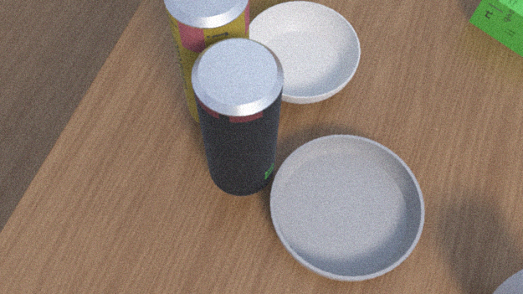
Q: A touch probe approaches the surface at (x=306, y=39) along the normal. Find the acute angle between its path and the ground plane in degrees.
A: Approximately 90°
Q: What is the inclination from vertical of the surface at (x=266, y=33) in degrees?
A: Approximately 37°
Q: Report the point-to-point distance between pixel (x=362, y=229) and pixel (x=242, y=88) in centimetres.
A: Approximately 17 cm
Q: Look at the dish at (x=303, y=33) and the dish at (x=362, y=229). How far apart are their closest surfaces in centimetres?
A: Approximately 3 cm
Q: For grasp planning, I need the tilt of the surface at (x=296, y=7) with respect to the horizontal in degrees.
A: Approximately 80°
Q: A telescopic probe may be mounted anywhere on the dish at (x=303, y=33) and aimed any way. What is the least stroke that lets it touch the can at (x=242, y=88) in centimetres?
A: Approximately 3 cm
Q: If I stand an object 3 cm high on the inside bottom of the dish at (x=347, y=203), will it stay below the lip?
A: No
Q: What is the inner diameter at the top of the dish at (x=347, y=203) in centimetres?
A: Approximately 11 cm
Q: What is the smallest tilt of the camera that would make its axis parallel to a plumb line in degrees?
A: Approximately 27°
